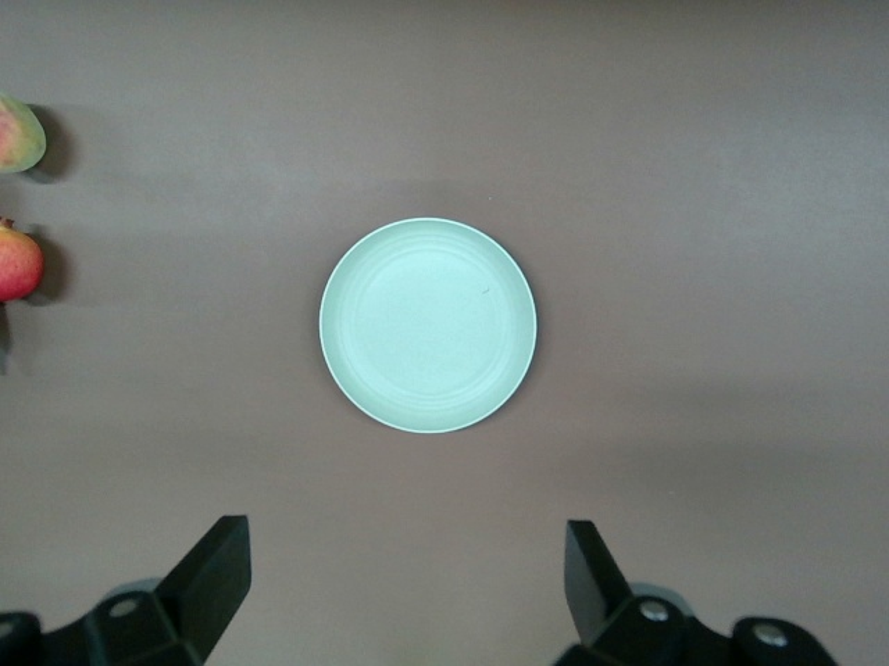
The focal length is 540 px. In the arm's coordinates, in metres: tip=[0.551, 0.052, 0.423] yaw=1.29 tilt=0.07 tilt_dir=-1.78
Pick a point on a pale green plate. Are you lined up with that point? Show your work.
Pale green plate: at (431, 319)
Where the gripper would land: (462, 343)
Error right in the image ≈ -0.033 m
Error up in the image ≈ 0.025 m
Image right, in the arm's axes = (cos(yaw), sin(yaw)) = (cos(1.29), sin(1.29)) = (0.277, 0.961)
Image up, in the arm's axes = (-sin(yaw), cos(yaw)) = (-0.961, 0.277)
Move = error right * image right + error up * image up = -0.033 * (0.277, 0.961) + 0.025 * (-0.961, 0.277) = (-0.033, -0.025) m
Target = tip + move = (0.551, 0.052) + (-0.033, -0.025) = (0.518, 0.027) m
Distance to move = sqrt((-0.033)^2 + (-0.025)^2) = 0.041 m
Lined up (within 0.02 m)? 0.041 >= 0.02, so no
